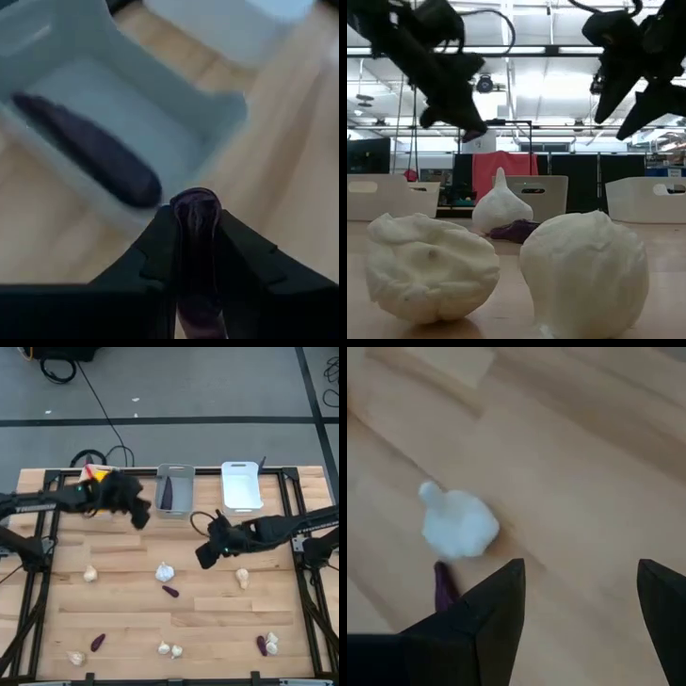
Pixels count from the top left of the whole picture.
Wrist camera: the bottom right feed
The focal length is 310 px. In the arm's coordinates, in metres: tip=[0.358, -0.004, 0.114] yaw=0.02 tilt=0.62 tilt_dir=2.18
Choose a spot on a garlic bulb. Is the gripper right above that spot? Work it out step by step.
Garlic bulb: at (460, 526)
Going straight down, the gripper lands at: (634, 567)
Gap right in the image: about -0.122 m
Gap up in the image: about 0.031 m
Image right, in the arm's axes = (cos(yaw), sin(yaw)) = (cos(0.02), sin(0.02)) = (1.000, 0.020)
Image up, in the arm's axes = (-sin(yaw), cos(yaw)) = (-0.020, 1.000)
Move = gap right * image right + gap up * image up = -0.122 * (1.000, 0.020) + 0.031 * (-0.020, 1.000) = (-0.123, 0.029) m
New position = tip + move = (0.358, -0.004) + (-0.123, 0.029) = (0.235, 0.025) m
Distance to move = sqrt((-0.123)^2 + 0.029^2) = 0.126 m
Lined up (within 0.02 m)? 0.126 >= 0.02, so no
